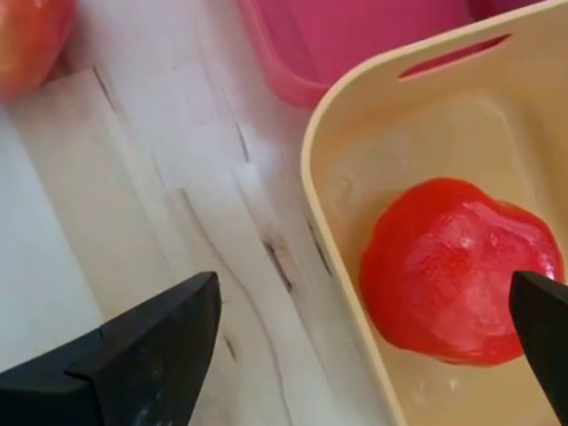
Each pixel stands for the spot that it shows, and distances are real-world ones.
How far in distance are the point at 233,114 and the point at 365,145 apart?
0.063m

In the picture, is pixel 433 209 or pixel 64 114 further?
pixel 64 114

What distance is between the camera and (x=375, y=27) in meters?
0.209

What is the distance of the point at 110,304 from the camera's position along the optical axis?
0.197 meters

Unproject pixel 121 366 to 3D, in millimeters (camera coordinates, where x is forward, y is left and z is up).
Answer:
(66, 24, -23)

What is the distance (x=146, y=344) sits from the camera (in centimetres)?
7.3

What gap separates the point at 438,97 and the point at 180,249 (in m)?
0.140

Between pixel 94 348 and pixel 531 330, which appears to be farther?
pixel 531 330

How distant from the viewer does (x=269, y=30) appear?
205 mm

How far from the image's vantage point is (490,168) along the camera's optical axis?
214mm

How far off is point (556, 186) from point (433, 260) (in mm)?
101

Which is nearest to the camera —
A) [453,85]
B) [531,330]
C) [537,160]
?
[531,330]

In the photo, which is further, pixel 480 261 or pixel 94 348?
pixel 480 261

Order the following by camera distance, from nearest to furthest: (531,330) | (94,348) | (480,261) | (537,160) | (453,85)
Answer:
(94,348)
(531,330)
(480,261)
(453,85)
(537,160)

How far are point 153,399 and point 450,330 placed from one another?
116 millimetres

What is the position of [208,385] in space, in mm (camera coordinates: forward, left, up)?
(202, 34, -79)

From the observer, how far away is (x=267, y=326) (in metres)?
0.205

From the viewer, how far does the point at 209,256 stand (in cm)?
20.2

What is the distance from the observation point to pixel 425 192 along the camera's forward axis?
166 millimetres

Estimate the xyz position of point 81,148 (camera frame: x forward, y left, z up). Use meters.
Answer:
(0.196, 0.087, 0.028)

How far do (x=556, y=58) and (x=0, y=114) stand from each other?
0.763 feet

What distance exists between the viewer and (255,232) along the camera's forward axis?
0.672 ft

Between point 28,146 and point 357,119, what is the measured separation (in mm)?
140
